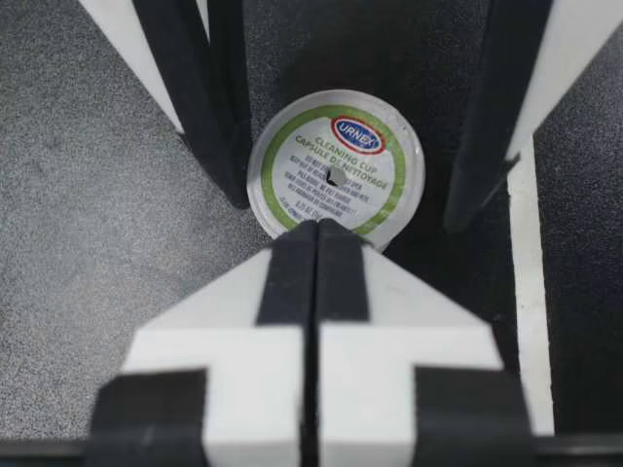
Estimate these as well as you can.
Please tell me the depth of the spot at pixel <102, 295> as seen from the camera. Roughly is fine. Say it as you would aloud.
Two hundred thirteen millimetres
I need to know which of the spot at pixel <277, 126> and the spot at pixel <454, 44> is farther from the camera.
The spot at pixel <454, 44>
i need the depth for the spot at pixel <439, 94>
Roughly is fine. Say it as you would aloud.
Two hundred thirteen millimetres
